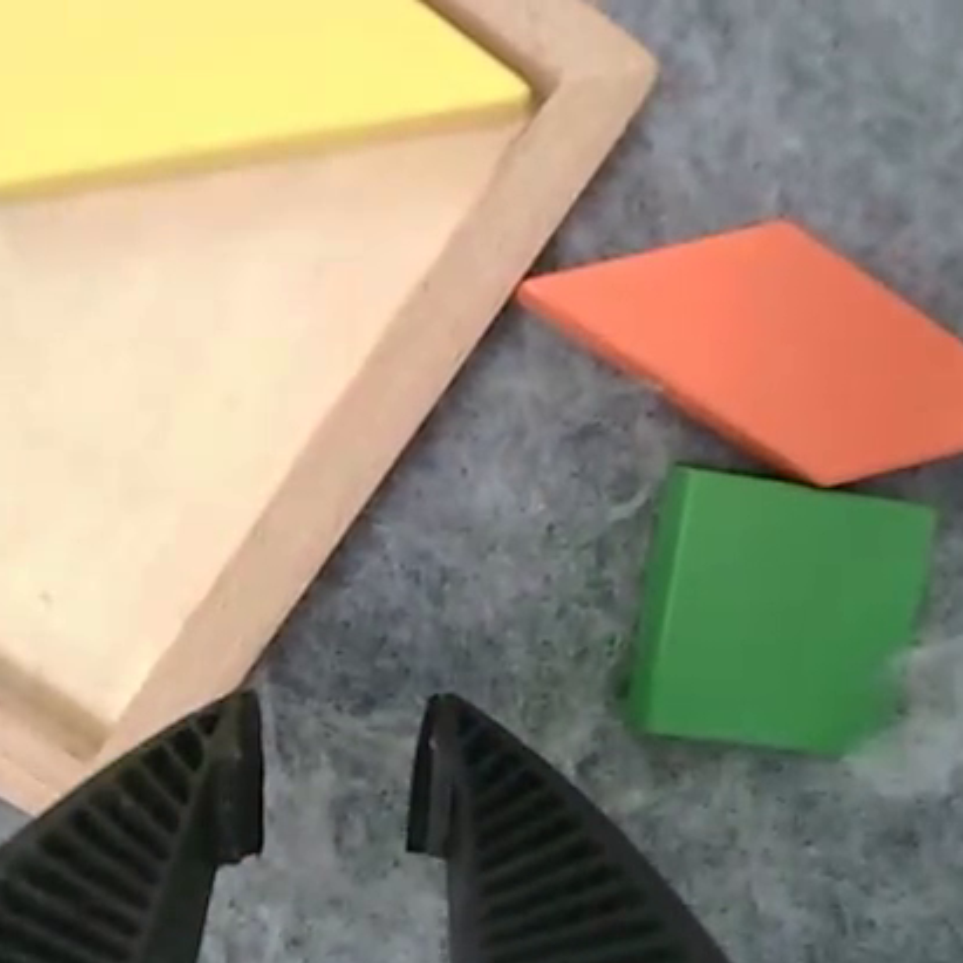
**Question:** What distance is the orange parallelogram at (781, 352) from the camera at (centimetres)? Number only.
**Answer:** 13.6

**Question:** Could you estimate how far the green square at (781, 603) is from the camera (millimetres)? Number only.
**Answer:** 140

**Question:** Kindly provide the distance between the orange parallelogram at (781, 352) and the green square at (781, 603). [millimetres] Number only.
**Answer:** 33

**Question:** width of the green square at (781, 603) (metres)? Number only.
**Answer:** 0.036

